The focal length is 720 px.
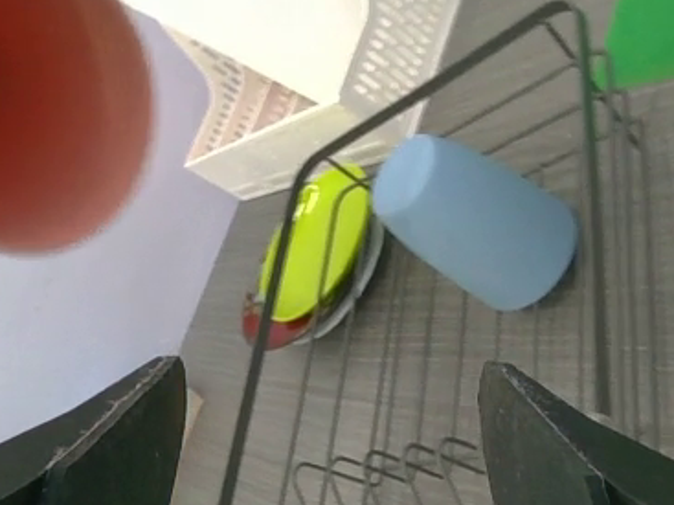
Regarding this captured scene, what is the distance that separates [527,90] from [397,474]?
30.4 cm

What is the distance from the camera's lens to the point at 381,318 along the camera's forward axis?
1.885ft

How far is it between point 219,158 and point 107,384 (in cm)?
30.0

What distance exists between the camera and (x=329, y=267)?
1.926ft

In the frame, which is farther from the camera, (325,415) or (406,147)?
(325,415)

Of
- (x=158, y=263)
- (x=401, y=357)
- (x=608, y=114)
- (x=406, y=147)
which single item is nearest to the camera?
(x=406, y=147)

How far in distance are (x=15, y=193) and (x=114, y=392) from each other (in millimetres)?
132

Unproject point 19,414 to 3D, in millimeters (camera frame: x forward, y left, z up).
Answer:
(800, 358, -182)

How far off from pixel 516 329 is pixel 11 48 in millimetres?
335

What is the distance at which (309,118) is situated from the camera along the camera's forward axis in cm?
65.4

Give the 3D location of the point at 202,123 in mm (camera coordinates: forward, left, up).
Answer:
(891, 164, 157)

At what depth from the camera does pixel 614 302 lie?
0.41 meters

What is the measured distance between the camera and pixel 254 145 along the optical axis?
75.2 centimetres

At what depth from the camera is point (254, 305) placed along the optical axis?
0.67m

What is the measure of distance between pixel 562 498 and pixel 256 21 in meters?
0.60

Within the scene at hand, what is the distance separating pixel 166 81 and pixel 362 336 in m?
0.49

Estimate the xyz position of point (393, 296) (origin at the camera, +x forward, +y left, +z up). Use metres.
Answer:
(0.574, -0.045, -0.036)

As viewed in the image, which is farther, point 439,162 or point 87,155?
point 439,162

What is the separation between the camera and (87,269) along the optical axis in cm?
84.5

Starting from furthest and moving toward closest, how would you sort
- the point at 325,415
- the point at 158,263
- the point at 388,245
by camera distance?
1. the point at 158,263
2. the point at 388,245
3. the point at 325,415

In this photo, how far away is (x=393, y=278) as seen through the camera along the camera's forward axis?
0.58 metres

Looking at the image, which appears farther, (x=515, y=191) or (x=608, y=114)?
(x=608, y=114)

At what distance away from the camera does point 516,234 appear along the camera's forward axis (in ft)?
1.30
